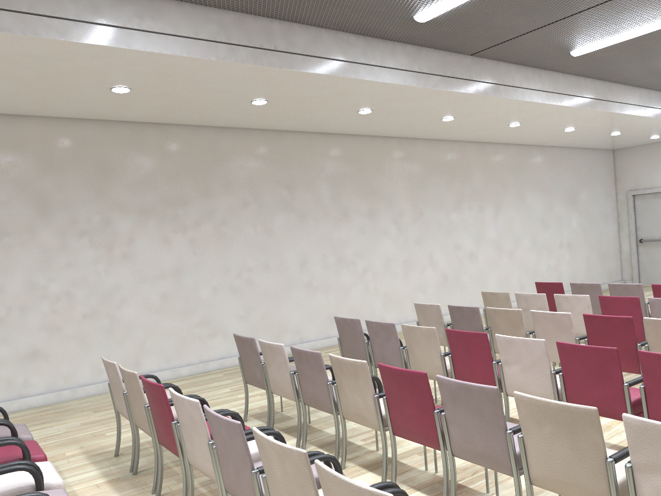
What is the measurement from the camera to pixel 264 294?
8743 mm

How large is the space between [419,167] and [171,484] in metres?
7.77

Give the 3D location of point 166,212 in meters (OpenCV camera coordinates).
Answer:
(-2.26, -0.50, 7.90)

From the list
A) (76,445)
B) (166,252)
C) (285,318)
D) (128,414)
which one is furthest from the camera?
(285,318)

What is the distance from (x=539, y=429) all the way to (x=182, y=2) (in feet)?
15.1

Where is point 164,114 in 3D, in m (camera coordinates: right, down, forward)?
(-2.13, -1.72, 7.37)

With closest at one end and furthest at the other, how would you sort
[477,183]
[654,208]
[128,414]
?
[128,414] < [477,183] < [654,208]

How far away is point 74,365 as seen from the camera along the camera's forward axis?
715 centimetres

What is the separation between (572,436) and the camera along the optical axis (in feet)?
8.84

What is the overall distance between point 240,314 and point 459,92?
4.39 m

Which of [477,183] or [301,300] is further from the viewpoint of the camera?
[477,183]

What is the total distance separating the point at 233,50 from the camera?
551cm

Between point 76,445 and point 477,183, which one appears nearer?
point 76,445

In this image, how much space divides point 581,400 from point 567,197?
10.4m

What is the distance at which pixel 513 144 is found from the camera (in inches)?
487

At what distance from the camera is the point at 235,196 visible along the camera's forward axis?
335 inches

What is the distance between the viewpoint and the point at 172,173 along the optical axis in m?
7.96

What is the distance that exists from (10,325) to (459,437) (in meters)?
5.69

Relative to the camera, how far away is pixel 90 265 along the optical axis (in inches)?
287

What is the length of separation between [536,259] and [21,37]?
36.0 ft

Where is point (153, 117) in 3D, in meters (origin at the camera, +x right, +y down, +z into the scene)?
(-2.31, -1.71, 7.50)

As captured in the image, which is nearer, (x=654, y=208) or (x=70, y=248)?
(x=70, y=248)

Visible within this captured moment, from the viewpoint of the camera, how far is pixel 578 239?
1368cm
